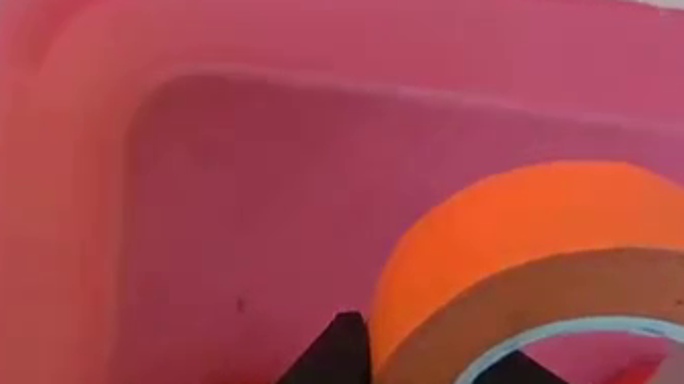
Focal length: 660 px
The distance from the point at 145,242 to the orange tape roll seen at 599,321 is 9 centimeters.
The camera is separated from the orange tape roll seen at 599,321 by 8 centimeters.
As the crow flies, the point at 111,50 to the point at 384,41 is 6 centimeters.
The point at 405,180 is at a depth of 15 centimeters.
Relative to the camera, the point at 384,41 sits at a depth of 14 centimeters.
